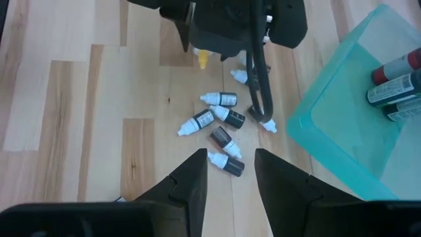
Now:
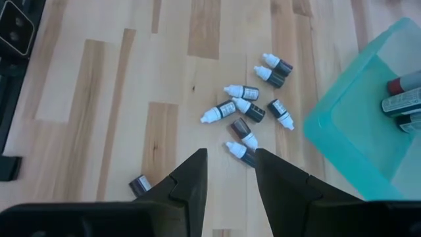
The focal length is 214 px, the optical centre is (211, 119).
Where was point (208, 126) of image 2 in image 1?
[187, 139]
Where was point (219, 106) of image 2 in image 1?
[196, 117]
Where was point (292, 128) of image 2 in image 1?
[275, 131]
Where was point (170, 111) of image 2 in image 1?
[145, 127]
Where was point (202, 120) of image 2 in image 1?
[179, 133]
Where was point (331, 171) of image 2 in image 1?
[319, 172]
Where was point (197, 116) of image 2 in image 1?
[174, 129]
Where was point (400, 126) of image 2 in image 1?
[388, 115]
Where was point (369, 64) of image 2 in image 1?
[351, 54]
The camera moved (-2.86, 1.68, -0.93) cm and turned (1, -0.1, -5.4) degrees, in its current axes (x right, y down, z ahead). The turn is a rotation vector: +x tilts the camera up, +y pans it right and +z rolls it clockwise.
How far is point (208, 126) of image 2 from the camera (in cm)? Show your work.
Same point in image 1: (187, 139)
Lens distortion: small
Corrected for the turn = (187, 139) rotated by (-1, 0.1, 5.4) degrees = (185, 140)
Disparity in x = 185 - 208 = -23 px
Pixels from centre = 185 - 211 = -26 px
Depth = (focal length · move right - pixels from centre · move ahead) / disparity = (214 · (-2.86) - (-26) · (-0.93)) / (-23) = (-612.04 - 24.18) / (-23) = -636.22 / (-23) = 27.7 cm
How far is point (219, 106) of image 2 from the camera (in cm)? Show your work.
Same point in image 1: (196, 117)
Lens distortion: small
Corrected for the turn = (196, 117) rotated by (-1, 0.1, 5.4) degrees = (196, 119)
Disparity in x = 196 - 219 = -23 px
Pixels from centre = 196 - 211 = -15 px
Depth = (focal length · move right - pixels from centre · move ahead) / disparity = (214 · (-2.86) - (-15) · (-0.93)) / (-23) = (-612.04 - 13.95) / (-23) = -625.99 / (-23) = 27.2 cm
